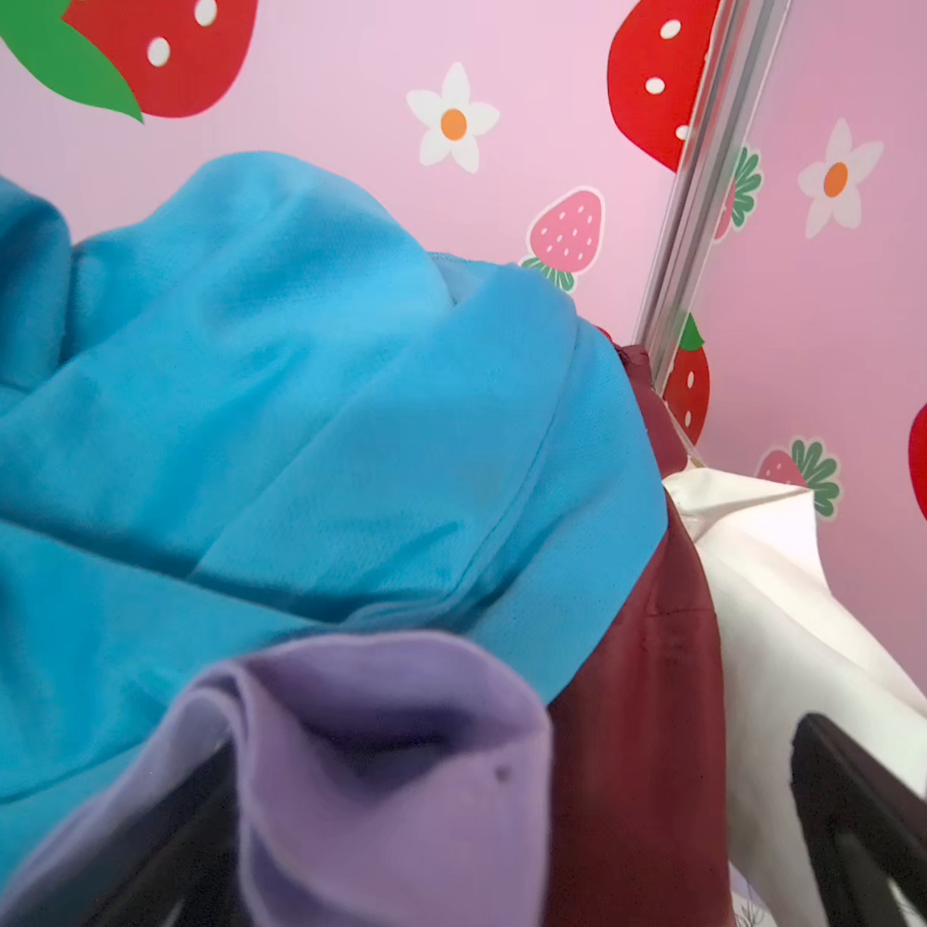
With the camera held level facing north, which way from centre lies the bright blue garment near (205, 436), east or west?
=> west
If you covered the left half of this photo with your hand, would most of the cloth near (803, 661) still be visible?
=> yes
